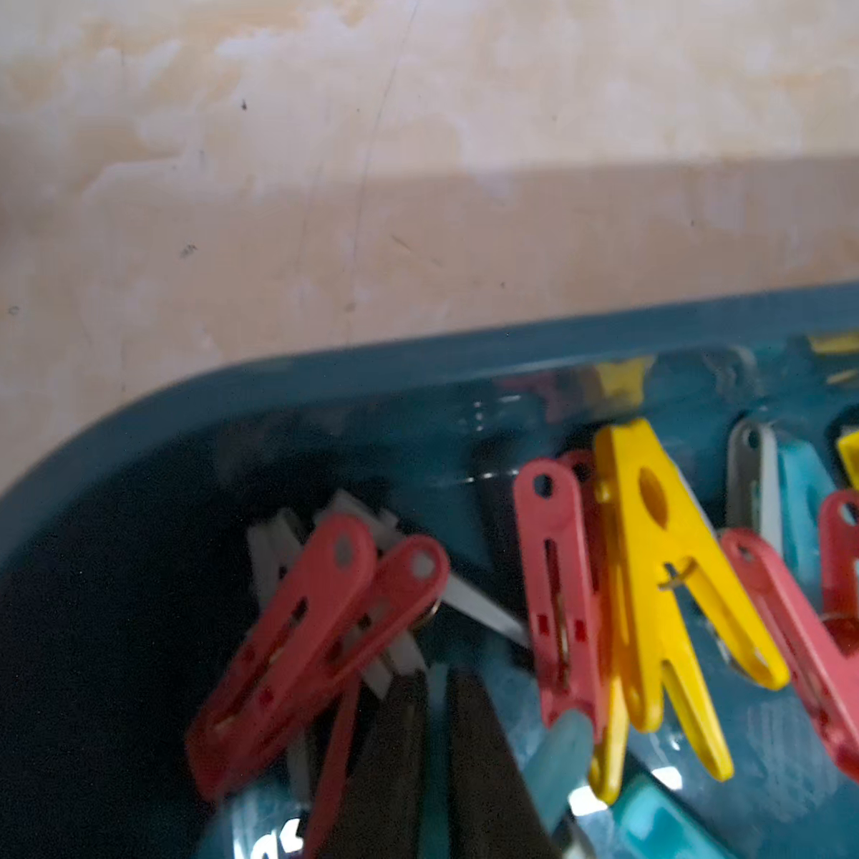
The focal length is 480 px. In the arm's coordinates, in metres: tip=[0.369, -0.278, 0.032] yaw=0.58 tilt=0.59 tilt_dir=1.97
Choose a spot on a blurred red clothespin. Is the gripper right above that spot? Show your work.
Blurred red clothespin: at (318, 653)
Going straight down, the gripper lands at: (432, 697)
Offset right in the image ≈ -0.021 m
Offset up in the image ≈ 0.011 m
Image right, in the arm's axes = (cos(yaw), sin(yaw)) = (cos(0.58), sin(0.58)) = (0.836, 0.548)
Image up, in the arm's axes = (-sin(yaw), cos(yaw)) = (-0.548, 0.836)
Move = offset right × image right + offset up × image up = -0.021 × (0.836, 0.548) + 0.011 × (-0.548, 0.836) = (-0.024, -0.002) m
New position = tip + move = (0.369, -0.278) + (-0.024, -0.002) = (0.345, -0.280) m
Length of the move = √((-0.024)² + (-0.002)²) = 0.024 m
Lined up (within 0.02 m)? 0.024 ≥ 0.02, so no
